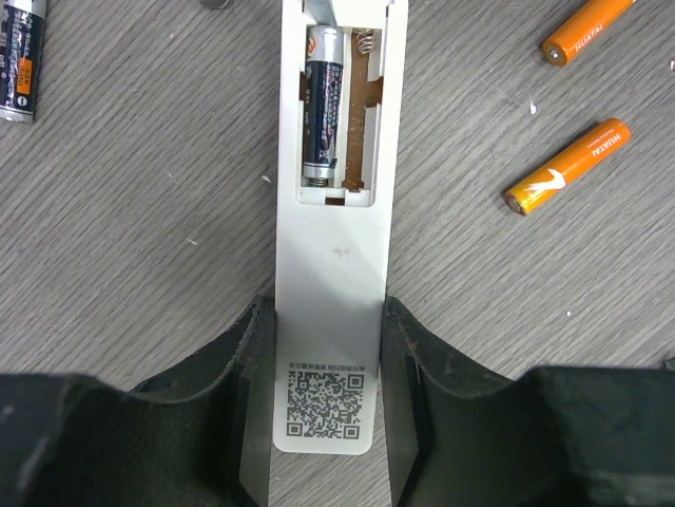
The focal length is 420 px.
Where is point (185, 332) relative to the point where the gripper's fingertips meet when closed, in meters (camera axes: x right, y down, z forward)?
(-0.053, 0.010, 0.003)

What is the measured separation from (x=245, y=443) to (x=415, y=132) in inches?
4.27

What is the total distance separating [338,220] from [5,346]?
132 millimetres

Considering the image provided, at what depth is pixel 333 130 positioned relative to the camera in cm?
12.1

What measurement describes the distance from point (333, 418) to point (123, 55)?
13.7 centimetres

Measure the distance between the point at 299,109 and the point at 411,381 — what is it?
80 mm

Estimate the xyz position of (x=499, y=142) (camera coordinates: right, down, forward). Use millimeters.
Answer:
(56, -39, 143)

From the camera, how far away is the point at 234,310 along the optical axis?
15.1cm

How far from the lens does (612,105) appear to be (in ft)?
0.467

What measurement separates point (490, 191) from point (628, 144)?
5.1 centimetres

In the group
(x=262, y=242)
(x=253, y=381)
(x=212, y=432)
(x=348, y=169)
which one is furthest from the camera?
(x=262, y=242)

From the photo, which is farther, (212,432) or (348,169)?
(348,169)

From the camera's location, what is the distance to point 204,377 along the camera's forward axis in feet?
0.256

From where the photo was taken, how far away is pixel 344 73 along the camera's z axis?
0.119 meters

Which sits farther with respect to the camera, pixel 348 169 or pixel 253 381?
pixel 348 169

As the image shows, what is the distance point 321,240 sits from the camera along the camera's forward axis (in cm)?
12.6

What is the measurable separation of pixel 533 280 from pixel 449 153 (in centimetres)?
5.7

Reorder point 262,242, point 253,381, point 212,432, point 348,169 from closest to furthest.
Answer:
point 212,432
point 253,381
point 348,169
point 262,242

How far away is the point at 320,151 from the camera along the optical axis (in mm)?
122

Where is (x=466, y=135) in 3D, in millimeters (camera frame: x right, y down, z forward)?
(44, -41, 142)

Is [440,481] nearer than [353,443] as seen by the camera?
Yes

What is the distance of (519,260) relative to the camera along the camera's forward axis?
0.500ft

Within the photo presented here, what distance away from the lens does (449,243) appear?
150 millimetres

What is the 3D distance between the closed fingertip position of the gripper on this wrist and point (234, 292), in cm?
3.5

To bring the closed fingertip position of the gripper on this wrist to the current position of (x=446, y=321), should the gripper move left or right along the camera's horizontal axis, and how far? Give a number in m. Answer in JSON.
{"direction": "right", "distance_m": 0.044}

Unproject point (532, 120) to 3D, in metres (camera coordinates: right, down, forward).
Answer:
(0.067, -0.047, 0.142)

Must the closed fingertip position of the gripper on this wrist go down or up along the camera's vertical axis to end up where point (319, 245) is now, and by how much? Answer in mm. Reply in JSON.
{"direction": "up", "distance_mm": 21}
